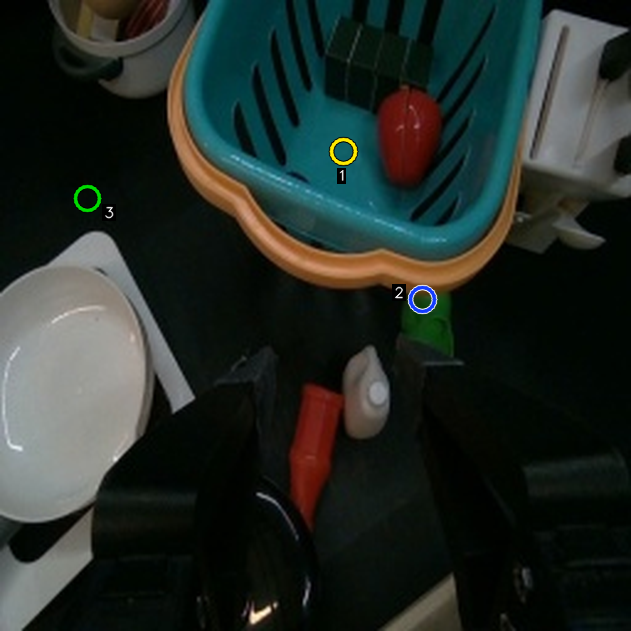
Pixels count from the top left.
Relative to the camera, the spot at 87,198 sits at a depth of 323 mm.
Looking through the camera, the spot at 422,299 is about 286 mm away.
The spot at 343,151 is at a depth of 332 mm.
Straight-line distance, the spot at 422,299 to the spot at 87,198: 281 mm.
